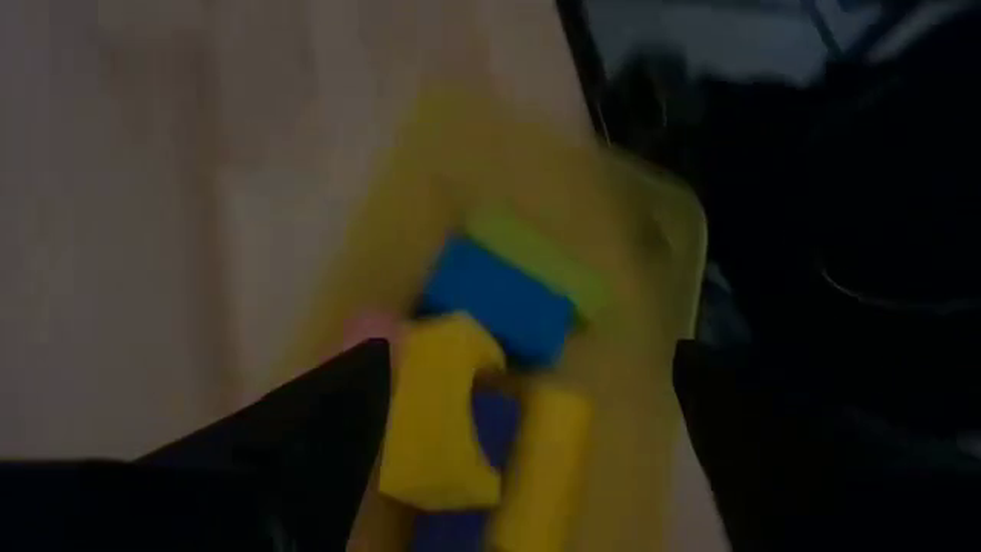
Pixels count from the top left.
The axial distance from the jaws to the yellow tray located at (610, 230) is 14.0 centimetres.
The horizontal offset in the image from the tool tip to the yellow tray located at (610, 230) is 4.6 centimetres right.
